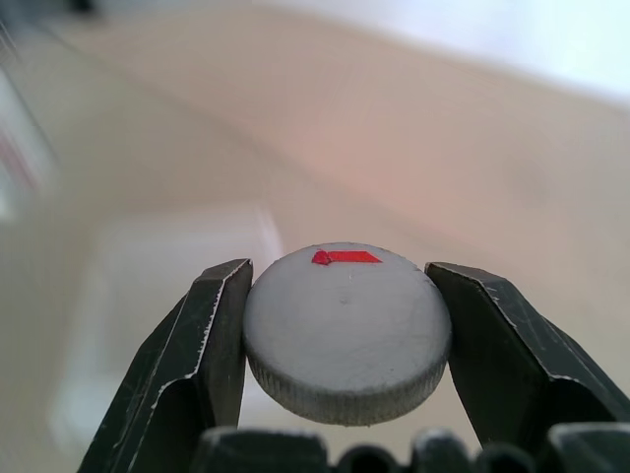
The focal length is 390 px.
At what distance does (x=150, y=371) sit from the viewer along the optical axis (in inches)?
2.41

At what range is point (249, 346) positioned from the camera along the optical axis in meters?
0.081

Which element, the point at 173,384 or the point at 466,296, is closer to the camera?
the point at 173,384

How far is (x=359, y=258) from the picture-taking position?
100 mm

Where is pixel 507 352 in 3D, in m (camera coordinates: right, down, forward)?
(0.034, 0.020, 0.065)

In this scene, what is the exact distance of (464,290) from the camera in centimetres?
8.2

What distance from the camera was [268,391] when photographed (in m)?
0.077

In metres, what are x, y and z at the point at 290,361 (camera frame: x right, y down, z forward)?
(-0.004, 0.024, 0.075)

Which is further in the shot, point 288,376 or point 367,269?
point 367,269

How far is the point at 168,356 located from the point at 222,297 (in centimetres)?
1.6

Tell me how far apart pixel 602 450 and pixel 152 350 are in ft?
0.224

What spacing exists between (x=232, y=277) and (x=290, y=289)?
15 mm

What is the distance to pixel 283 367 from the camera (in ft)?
0.244

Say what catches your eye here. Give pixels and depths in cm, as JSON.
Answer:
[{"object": "round grey lid", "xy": [346, 330], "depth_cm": 8.1}]

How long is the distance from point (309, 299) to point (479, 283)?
0.036 m

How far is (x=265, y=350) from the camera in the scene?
0.078 meters

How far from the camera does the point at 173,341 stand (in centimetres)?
6.4
